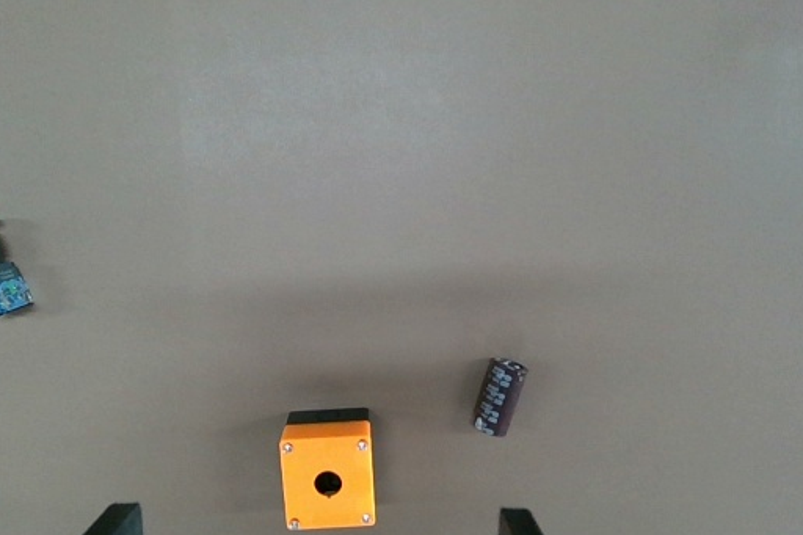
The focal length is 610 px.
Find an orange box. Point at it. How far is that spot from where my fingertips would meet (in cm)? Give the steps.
Where the fingertips would meet: pixel (326, 523), depth ≈ 16.4 cm
Orange box: pixel (325, 447), depth ≈ 47.6 cm
Forward = object depth - fingertip depth = 47.6 - 16.4 = 31.2 cm
Right of the fingertips ≈ -2.1 cm
Down from the fingertips ≈ 5.5 cm
Distance = √(forward² + right² + down²) = √(31.2² + (-2.1)² + 5.5²) = 31.8 cm
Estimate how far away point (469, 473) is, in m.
0.55
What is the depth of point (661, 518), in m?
0.56
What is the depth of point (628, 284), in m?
0.52
